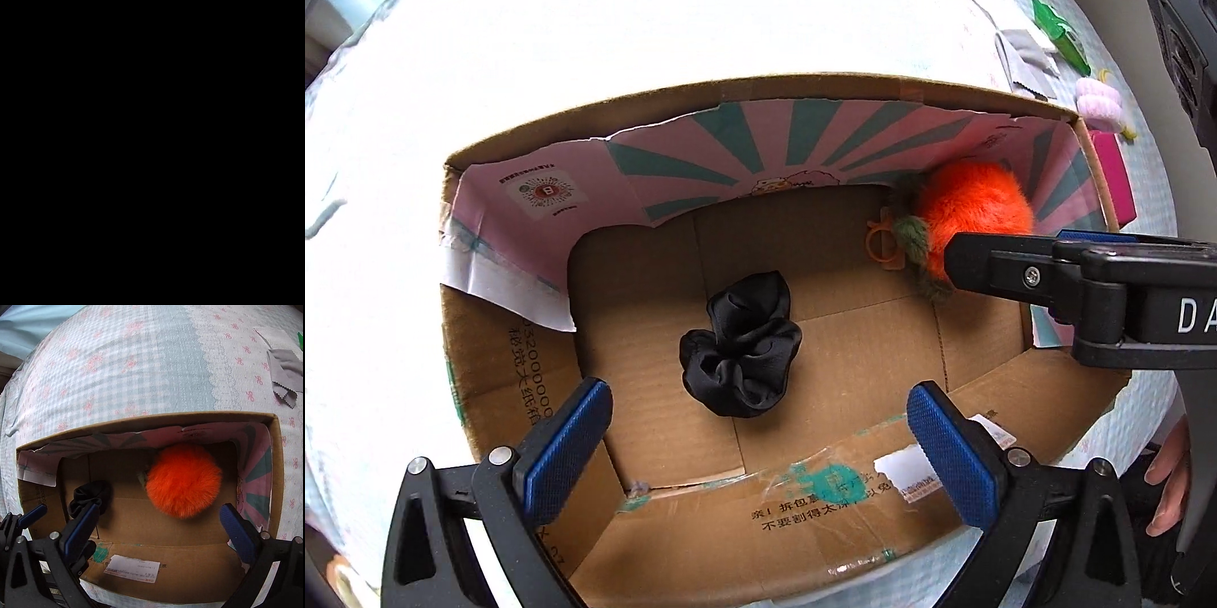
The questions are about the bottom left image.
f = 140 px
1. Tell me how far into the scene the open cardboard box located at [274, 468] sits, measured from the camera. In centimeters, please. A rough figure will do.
7 centimeters.
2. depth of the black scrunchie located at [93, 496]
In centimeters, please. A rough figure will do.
19 centimeters.
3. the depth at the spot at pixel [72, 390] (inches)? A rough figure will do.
9 inches.
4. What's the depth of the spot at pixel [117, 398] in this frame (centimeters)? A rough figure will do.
21 centimeters.
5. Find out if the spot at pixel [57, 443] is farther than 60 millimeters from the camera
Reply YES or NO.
YES.
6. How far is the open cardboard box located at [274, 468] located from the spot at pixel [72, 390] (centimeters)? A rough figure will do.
33 centimeters.
